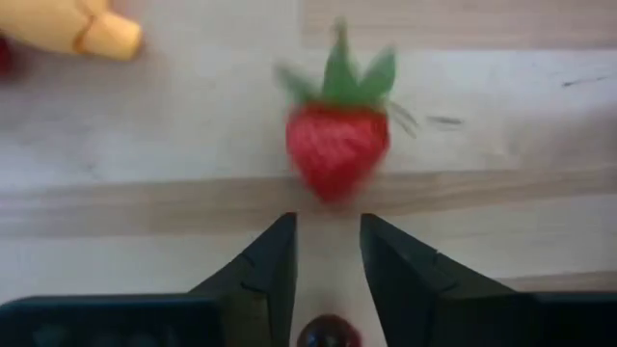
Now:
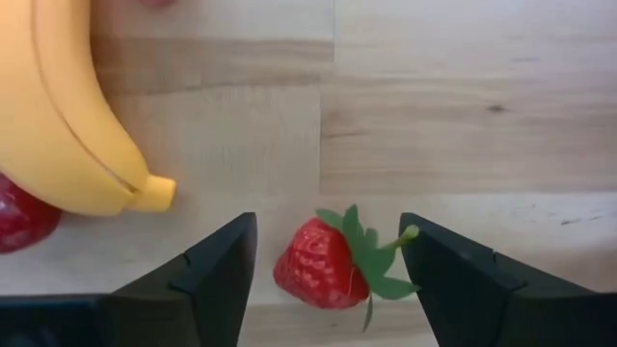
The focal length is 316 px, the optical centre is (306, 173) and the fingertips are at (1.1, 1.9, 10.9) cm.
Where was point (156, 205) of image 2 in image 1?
[114, 47]
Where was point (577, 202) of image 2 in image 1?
[582, 62]
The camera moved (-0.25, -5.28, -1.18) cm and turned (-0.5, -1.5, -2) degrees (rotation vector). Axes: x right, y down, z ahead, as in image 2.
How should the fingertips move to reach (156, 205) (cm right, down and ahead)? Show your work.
In image 1: (114, 47)
Lens distortion: small
With the camera's turn undone = (114, 47) rotated by (0.5, 1.5, 2) degrees = (129, 39)
Shift in y = 39 − 205 = -166 px
Pixels from centre = 39 − 173 = -134 px
Depth = (focal length × move down − pixels from centre × move ahead) ÷ shift = (316 × (-5.28) − (-134) × (-1.18)) ÷ (-166) = (-1668.48 − 158.12) ÷ (-166) = -1826.6 ÷ (-166) = 11.0 cm
Right of the camera = (x − centre x) × depth ÷ focal length = (156 − 306) × 11.0 ÷ 316 = -5.2 cm
Down from the camera = (y − centre y) × depth ÷ focal length = (205 − 173) × 11.0 ÷ 316 = 1.1 cm
From the fingertips = (right, down, depth) − fingertips = (-5.2, 1.1, 11.0) − (1.1, 1.9, 10.9) = (-6.3, -0.8, 0.1) cm
Between the fingers? no
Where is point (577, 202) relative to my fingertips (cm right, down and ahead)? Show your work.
In image 1: (582, 62)
Lens distortion: small
With the camera's turn undone = (582, 62) rotated by (0.5, 1.5, 2) degrees = (602, 66)
Shift in y = 66 − 202 = -136 px
Pixels from centre = 66 − 173 = -107 px
Depth = (focal length × move down − pixels from centre × move ahead) ÷ shift = (316 × (-5.28) − (-107) × (-1.18)) ÷ (-136) = (-1668.48 − 126.26) ÷ (-136) = -1794.74 ÷ (-136) = 13.2 cm
Right of the camera ≈ 11.5 cm
Down from the camera ≈ 1.2 cm
From the fingertips = (right, down, depth) − fingertips = (11.5, 1.2, 13.2) − (1.1, 1.9, 10.9) = (10.4, -0.7, 2.3) cm
Between the fingers? no
